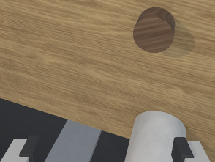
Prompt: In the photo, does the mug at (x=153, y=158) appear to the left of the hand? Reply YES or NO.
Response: NO

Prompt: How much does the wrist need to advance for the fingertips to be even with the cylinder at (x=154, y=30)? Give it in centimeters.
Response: approximately 11.4 centimeters

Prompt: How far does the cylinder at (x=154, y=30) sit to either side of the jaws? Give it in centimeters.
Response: right by 4.7 centimeters

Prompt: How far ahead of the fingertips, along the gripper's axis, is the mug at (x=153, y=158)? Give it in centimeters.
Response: approximately 10.5 centimeters

